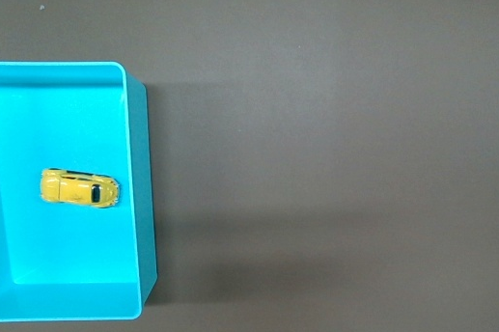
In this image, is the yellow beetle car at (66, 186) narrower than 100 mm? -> Yep.
